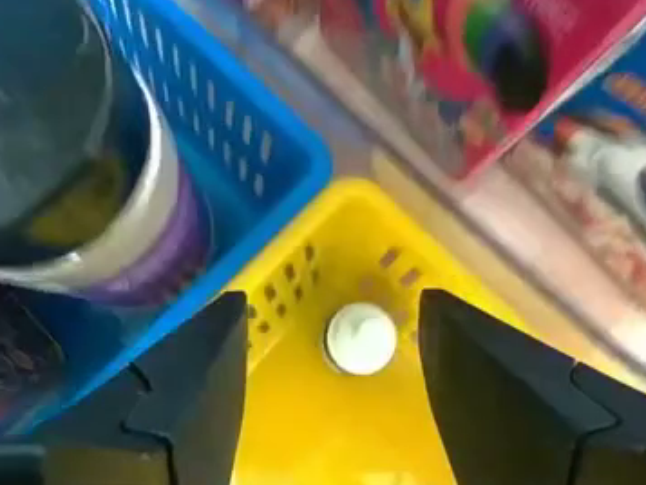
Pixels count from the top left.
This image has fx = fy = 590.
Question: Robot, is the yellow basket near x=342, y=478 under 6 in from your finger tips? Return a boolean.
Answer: True

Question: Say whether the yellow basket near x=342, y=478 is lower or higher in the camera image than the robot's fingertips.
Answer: Lower

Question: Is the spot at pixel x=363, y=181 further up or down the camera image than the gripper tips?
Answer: Up

